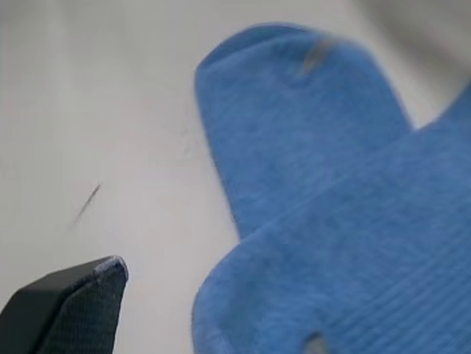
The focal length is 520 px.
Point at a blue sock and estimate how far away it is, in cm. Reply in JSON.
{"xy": [283, 137], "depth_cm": 20.2}
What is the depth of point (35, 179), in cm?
21.2
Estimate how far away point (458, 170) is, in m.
0.182
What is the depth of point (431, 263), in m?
0.161
